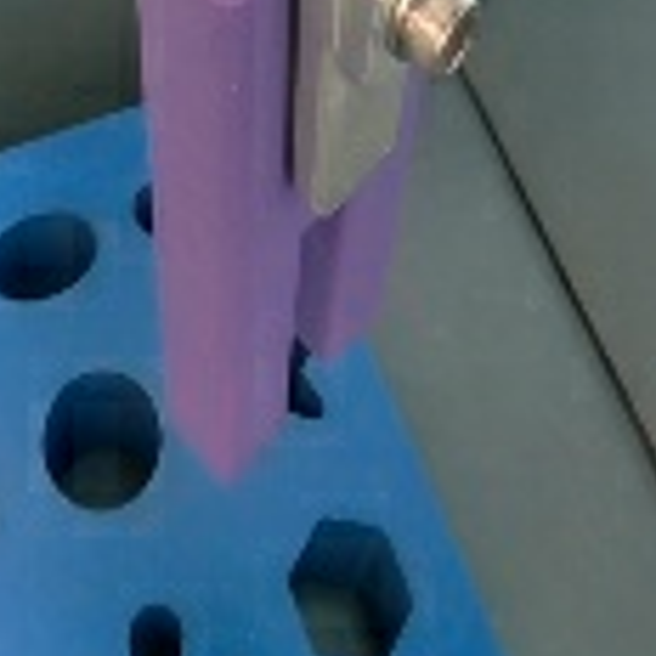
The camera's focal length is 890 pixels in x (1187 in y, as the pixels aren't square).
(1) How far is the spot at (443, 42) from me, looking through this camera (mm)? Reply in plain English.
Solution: Looking through the camera, the spot at (443, 42) is about 114 millimeters away.
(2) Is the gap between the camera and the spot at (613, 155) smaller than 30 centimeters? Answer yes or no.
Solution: no
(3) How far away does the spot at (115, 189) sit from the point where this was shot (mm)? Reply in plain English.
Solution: The camera sees the spot at (115, 189) at a depth of 361 millimeters.
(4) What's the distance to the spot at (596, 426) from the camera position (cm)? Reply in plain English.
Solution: The depth of the spot at (596, 426) is 42.0 centimeters.
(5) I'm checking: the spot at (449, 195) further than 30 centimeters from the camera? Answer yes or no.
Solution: yes
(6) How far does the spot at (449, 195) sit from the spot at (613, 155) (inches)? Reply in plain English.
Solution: The actual distance between the spot at (613, 155) and the spot at (449, 195) is close to 3.1 inches.
